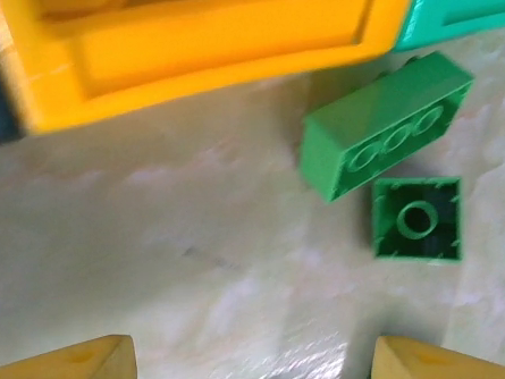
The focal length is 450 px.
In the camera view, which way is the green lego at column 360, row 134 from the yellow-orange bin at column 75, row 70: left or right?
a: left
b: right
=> b
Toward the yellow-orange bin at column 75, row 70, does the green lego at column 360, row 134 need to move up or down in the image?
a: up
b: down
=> a
